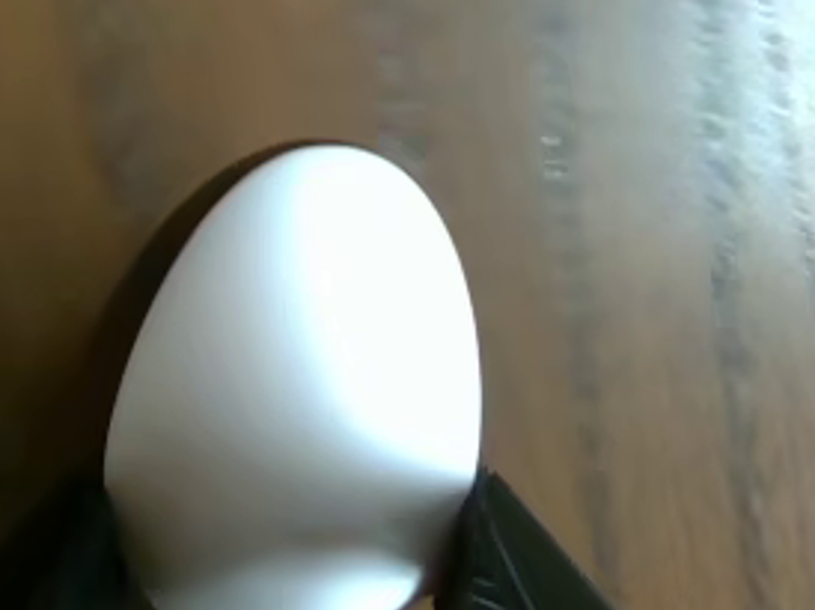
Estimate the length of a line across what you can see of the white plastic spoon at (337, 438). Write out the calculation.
Physical size ≈ 3.5 cm
Edges: (108, 438), (477, 438)
Size in pixels = 477 − 108 = 369 px
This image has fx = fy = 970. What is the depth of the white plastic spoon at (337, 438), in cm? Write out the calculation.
Distance from the camera = focal length × physical size ÷ size in pixels = 970 × 3.5 ÷ 369 = 9.2 cm
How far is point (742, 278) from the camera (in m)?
0.089
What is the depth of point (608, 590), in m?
0.100
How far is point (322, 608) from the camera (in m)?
0.093
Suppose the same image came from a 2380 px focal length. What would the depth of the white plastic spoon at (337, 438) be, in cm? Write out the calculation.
Distance from the camera = focal length × physical size ÷ size in pixels = 2380 × 3.5 ÷ 369 = 22.6 cm
